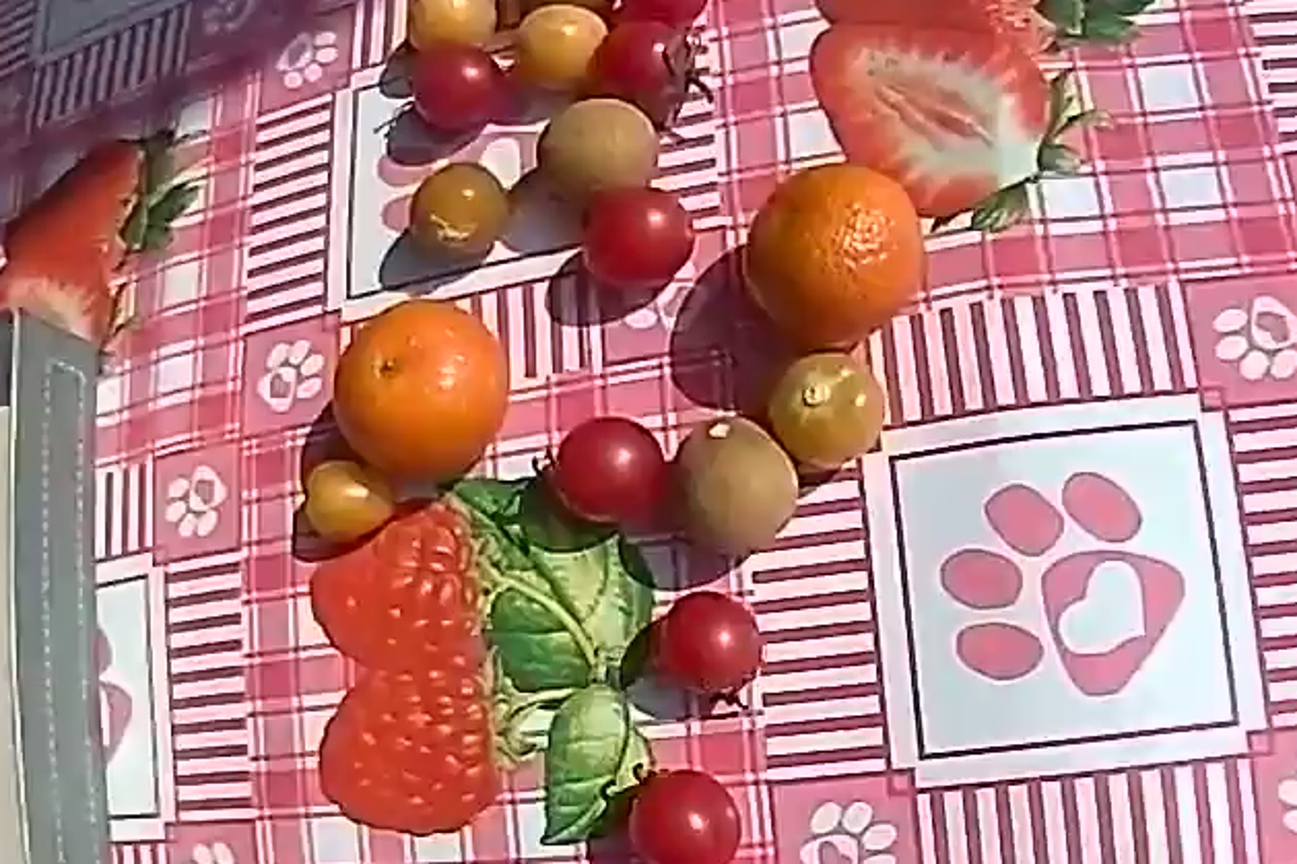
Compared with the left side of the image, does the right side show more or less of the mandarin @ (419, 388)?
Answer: Less
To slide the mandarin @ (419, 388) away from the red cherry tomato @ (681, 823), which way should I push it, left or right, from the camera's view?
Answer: Left
